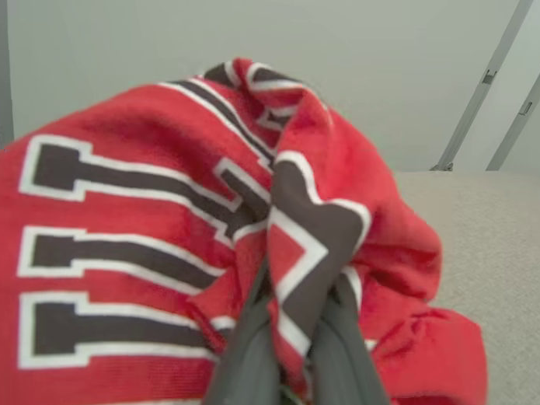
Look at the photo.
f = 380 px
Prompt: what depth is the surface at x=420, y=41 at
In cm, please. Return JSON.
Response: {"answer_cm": 80.3}

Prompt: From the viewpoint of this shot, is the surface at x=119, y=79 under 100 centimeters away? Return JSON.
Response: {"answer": true}

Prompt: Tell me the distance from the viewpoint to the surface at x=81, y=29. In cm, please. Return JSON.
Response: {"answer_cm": 48.1}

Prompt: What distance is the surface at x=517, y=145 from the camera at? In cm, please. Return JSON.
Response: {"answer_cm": 103.0}

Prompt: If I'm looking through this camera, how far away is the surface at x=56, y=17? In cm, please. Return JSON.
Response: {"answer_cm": 46.2}

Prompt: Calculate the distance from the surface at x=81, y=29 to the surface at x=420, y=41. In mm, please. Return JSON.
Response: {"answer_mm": 647}

